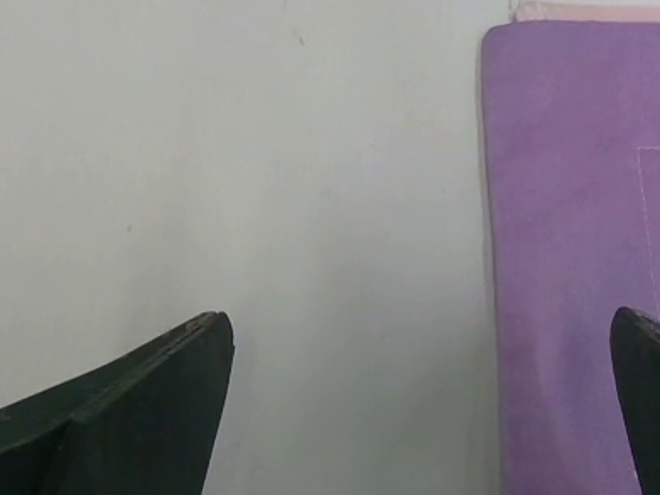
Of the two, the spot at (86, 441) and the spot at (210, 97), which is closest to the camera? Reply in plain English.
Pretty sure it's the spot at (86, 441).

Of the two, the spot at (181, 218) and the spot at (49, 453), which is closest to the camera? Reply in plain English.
Pretty sure it's the spot at (49, 453).

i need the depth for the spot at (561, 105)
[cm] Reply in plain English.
21 centimeters, roughly.

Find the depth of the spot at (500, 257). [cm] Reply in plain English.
Estimated at 19 centimeters.

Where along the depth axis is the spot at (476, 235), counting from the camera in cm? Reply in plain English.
Depth: 20 centimeters.

